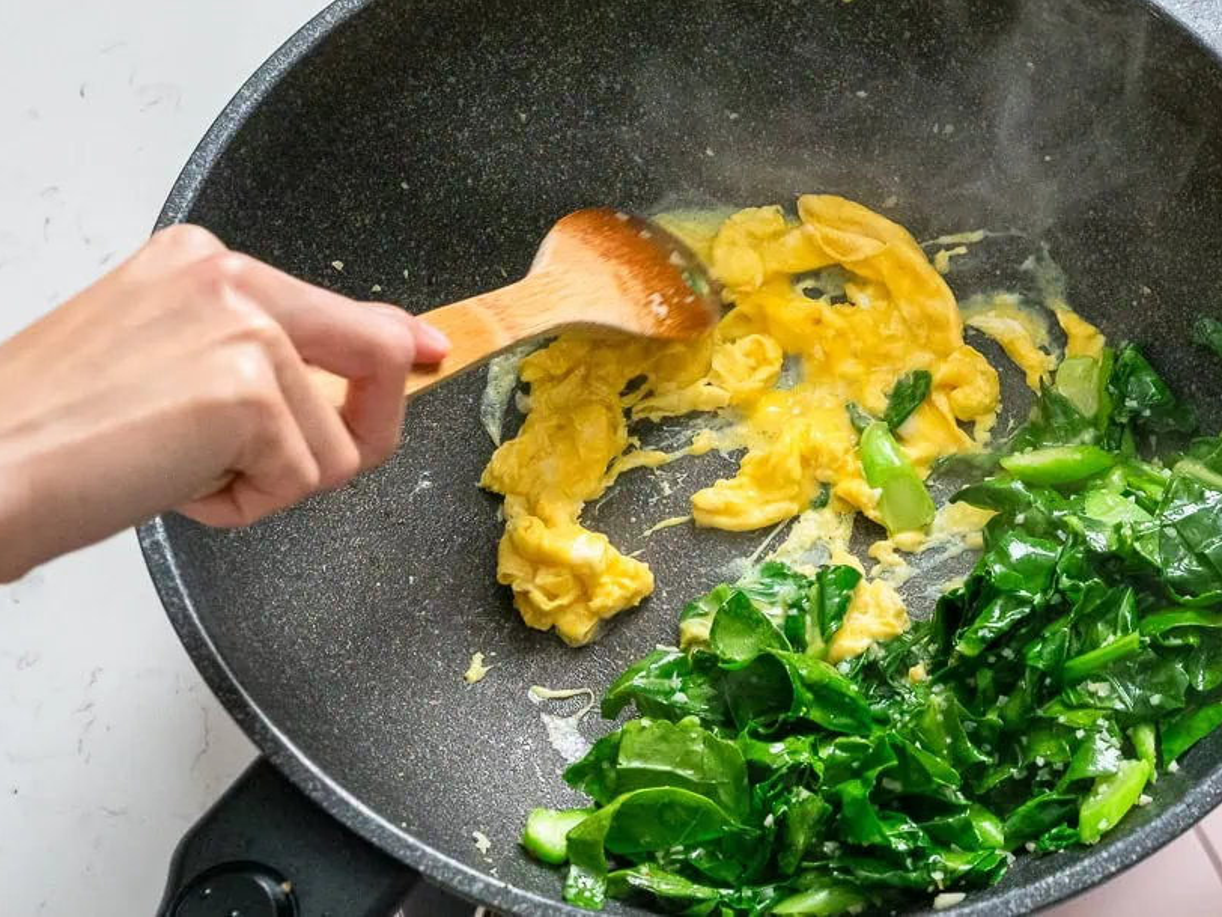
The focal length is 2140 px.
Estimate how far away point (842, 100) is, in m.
0.599
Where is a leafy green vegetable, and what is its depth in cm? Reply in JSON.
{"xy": [951, 688], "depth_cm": 52.5}
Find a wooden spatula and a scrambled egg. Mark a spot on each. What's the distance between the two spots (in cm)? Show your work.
Wooden spatula: at (577, 295), depth ≈ 55.7 cm
Scrambled egg: at (763, 392), depth ≈ 60.3 cm
Difference in the image plane ≈ 5.4 cm
Depth difference = 60.3 - 55.7 = 4.6 cm
Straight-line distance = √(difference in the image plane² + depth difference²) = √(5.4² + 4.6²) = 7.1 cm
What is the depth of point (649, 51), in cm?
58.7
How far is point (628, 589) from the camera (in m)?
0.569
